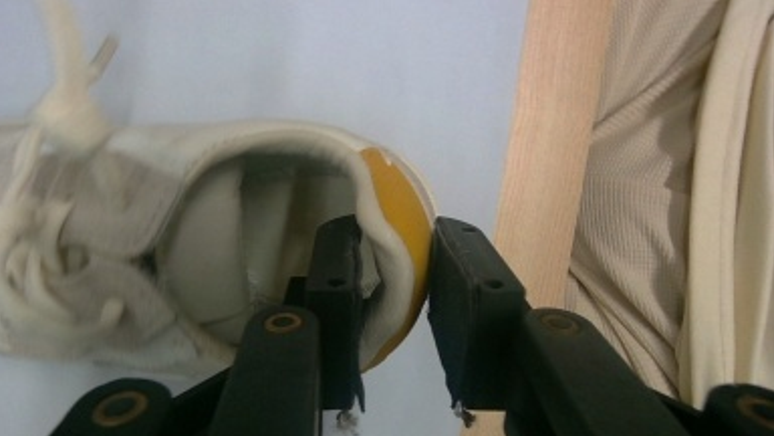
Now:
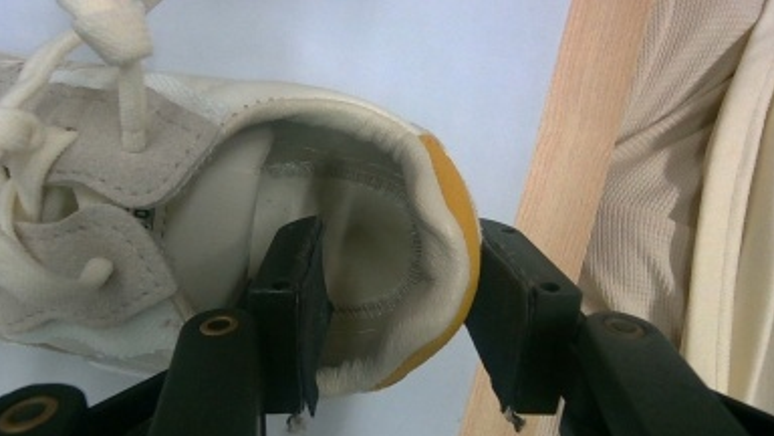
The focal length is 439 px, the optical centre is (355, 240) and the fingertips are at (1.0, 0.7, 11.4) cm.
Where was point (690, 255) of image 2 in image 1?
[687, 221]
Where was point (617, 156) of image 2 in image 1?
[608, 128]
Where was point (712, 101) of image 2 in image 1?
[699, 64]
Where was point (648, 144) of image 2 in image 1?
[639, 112]
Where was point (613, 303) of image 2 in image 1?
[615, 275]
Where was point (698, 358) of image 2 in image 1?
[702, 320]
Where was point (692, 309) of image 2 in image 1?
[692, 274]
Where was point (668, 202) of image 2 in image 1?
[662, 172]
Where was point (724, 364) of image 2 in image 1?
[728, 323]
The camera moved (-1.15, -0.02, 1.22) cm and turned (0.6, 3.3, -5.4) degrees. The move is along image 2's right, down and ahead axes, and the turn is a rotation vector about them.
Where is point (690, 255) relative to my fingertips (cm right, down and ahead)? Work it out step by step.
Match in image 1: (687, 221)
Lens distortion: small
Without the rotation = (687, 221) rotated by (-0.6, -3.3, 5.4) degrees = (649, 255)
Parallax in x = 649 − 690 = -41 px
Pixels from centre = 649 − 355 = 294 px
Depth = (focal length × move right − pixels from centre × move ahead) ÷ parallax = (439 × (-1.15) − 294 × 1.22) ÷ (-41) = (-504.85 − 358.68) ÷ (-41) = -863.53 ÷ (-41) = 21.1 cm
Right of the camera ≈ 16.3 cm
Down from the camera ≈ 0.7 cm
Offset = (right, down, depth) − fingertips = (16.3, 0.7, 21.1) − (1.0, 0.7, 11.4) = (15.3, 0.0, 9.7) cm
Between the fingers? no
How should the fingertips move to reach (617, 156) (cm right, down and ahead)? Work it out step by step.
Match in image 1: (608, 128)
Lens distortion: small
Without the rotation = (608, 128) rotated by (-0.6, -3.3, 5.4) degrees = (584, 159)
Parallax in x = 584 − 617 = -33 px
Pixels from centre = 584 − 355 = 229 px
Depth = (focal length × move right − pixels from centre × move ahead) ÷ parallax = (439 × (-1.15) − 229 × 1.22) ÷ (-33) = (-504.85 − 279.38) ÷ (-33) = -784.23 ÷ (-33) = 23.8 cm
Right of the camera ≈ 14.4 cm
Down from the camera ≈ -4.6 cm
Offset = (right, down, depth) − fingertips = (14.4, -4.6, 23.8) − (1.0, 0.7, 11.4) = (13.4, -5.3, 12.4) cm
Between the fingers? no
